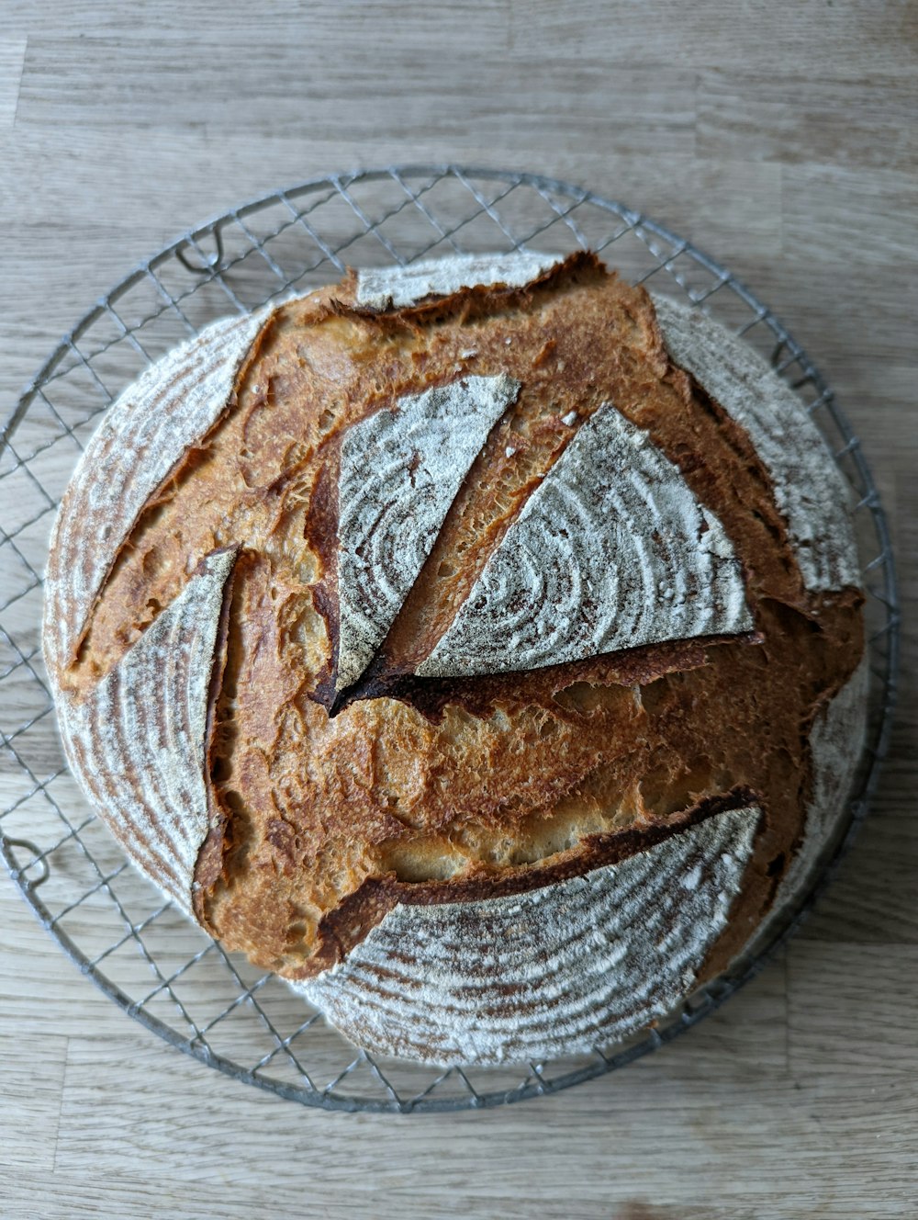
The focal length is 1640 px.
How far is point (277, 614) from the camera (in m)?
0.453
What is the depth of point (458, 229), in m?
0.584
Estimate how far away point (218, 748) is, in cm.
46.4
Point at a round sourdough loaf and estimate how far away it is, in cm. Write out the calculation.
Location: (464, 650)
Edge pixels: (81, 468), (836, 821)
Apparent size = √((836 − 81)² + (821 − 468)²) = 833 px
Physical size ≈ 23.5 cm
Distance = focal length × physical size ÷ apparent size = 1640 × 23.5 ÷ 833 = 46.3 cm
